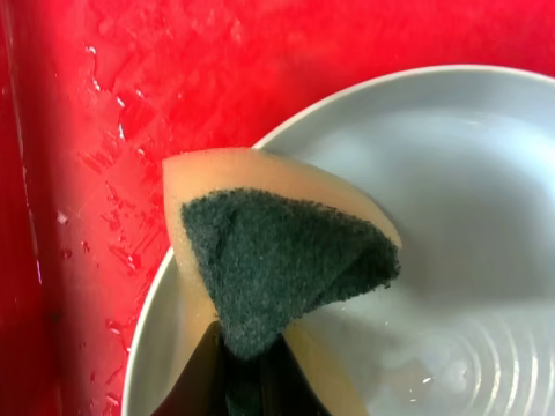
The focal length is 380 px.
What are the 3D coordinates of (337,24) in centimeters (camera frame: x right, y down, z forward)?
(1.8, -5.6, 11.7)

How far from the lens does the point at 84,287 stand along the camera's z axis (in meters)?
0.102

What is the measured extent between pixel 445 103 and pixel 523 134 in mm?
28

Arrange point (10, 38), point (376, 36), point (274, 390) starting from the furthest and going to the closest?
point (376, 36)
point (10, 38)
point (274, 390)

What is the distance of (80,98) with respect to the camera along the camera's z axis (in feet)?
0.329

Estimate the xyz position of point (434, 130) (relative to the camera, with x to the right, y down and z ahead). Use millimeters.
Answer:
(47, -23, 116)

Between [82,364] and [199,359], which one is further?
[82,364]

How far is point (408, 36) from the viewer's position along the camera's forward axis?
122mm

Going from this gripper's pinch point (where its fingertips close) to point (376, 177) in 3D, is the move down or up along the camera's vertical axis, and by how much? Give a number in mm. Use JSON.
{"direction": "up", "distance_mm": 43}

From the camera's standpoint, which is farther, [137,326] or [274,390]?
[137,326]

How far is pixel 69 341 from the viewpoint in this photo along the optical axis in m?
0.101

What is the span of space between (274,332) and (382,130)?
0.066 meters

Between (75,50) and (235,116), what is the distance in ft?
0.158

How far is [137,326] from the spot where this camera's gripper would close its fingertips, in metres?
0.033

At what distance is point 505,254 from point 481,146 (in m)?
0.036

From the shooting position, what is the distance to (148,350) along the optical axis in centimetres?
10.1

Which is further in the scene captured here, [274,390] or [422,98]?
[422,98]

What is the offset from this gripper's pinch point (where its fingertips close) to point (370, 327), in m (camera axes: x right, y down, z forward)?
(0.037, 0.002, 0.021)

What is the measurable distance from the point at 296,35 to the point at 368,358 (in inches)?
3.96

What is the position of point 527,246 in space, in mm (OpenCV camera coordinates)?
(81, 13, 128)

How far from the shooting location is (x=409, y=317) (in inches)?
4.70

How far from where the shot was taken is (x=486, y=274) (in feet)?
0.412

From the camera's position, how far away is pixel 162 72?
105 millimetres

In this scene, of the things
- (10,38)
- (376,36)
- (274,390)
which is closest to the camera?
(274,390)

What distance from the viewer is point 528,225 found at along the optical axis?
0.127m

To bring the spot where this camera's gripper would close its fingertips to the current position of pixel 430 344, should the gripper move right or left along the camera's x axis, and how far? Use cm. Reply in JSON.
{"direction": "right", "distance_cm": 5.7}

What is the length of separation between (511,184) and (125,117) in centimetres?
12.0
